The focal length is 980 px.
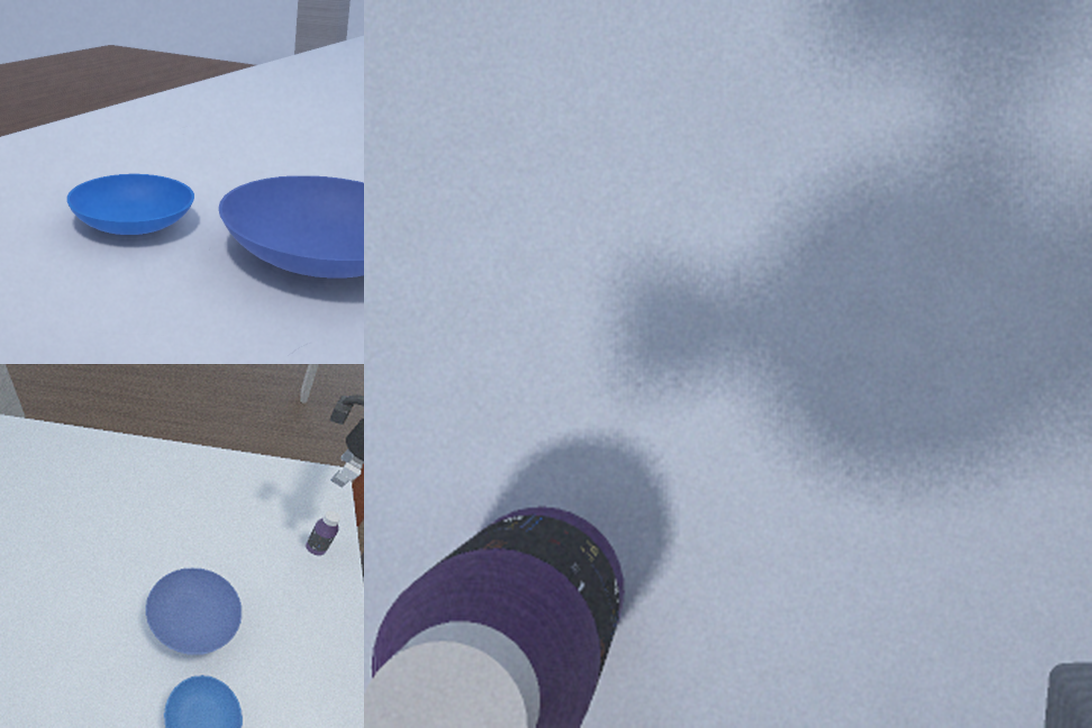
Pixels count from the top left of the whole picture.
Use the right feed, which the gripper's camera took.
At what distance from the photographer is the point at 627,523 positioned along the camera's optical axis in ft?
0.894

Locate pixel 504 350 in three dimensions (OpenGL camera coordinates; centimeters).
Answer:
(-6.3, 0.4, -27.2)

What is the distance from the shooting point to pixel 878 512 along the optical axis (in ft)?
0.899

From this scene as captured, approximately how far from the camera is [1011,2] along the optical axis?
0.899ft

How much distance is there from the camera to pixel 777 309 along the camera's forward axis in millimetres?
273

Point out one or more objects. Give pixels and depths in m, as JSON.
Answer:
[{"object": "bottle", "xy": [500, 630], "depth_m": 0.185}]

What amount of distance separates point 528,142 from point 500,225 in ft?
0.080

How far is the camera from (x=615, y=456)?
27.2 centimetres

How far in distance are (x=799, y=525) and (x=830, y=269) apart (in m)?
0.071

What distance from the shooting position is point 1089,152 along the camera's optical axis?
0.275 m

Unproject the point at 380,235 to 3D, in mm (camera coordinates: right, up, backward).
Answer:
(-97, 36, -271)

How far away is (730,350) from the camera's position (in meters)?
0.273

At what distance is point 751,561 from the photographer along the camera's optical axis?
27.3 centimetres
